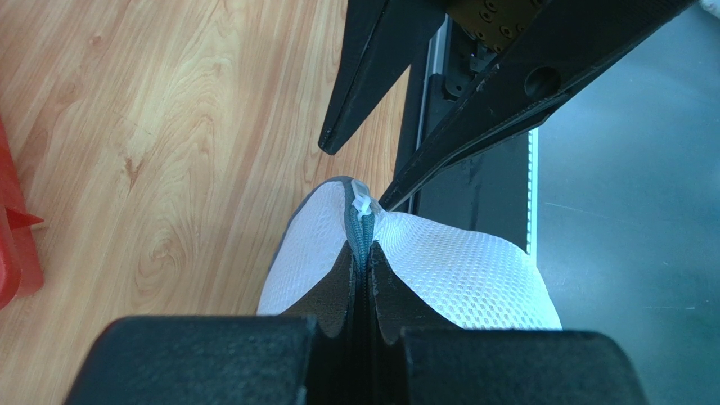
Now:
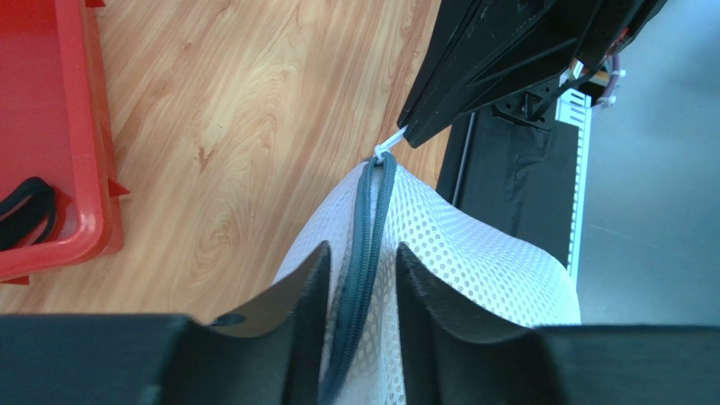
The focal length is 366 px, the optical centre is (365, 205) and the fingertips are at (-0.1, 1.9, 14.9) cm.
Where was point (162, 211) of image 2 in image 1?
[89, 236]
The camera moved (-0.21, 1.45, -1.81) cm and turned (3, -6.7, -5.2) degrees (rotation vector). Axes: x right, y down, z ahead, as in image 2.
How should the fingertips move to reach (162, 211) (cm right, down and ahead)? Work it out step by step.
In image 1: (89, 236)
Lens distortion: small
With the camera's turn undone = (89, 236) rotated by (-3, 6.7, 5.2) degrees = (148, 231)
Parallax in y = 231 - 211 = 20 px
Pixels from centre = 231 - 205 = 26 px
Depth = (focal length * move down - pixels from centre * move ahead) / parallax = (366 * 1.45 - 26 * (-1.81)) / 20 = (530.7 - (-47.06)) / 20 = 577.76 / 20 = 28.9 cm
Right of the camera = (x - centre x) * depth / focal length = (162 - 365) * 28.9 / 366 = -16.0 cm
Down from the camera = (y - centre y) * depth / focal length = (211 - 205) * 28.9 / 366 = 0.5 cm
Offset = (right, down, depth) - fingertips = (-16.0, 0.5, 28.9) - (-0.1, 1.9, 14.9) = (-15.9, -1.4, 14.0) cm
Between the fingers? no
